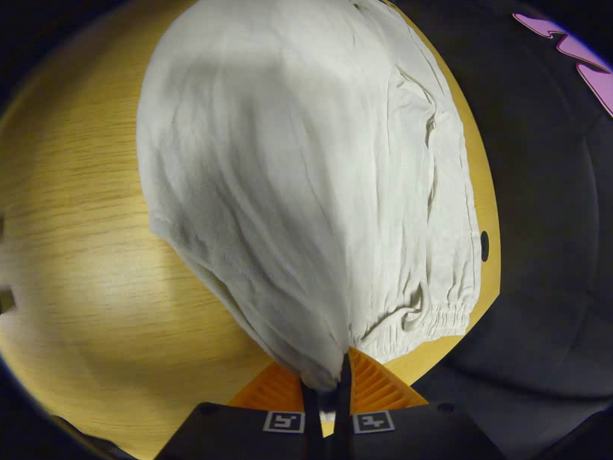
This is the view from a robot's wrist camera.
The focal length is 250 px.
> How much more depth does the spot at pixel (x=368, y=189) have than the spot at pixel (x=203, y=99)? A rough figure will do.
approximately 48mm
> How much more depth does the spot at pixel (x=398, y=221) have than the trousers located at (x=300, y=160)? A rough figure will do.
approximately 33mm
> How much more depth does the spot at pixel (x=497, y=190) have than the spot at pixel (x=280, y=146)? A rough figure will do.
approximately 258mm
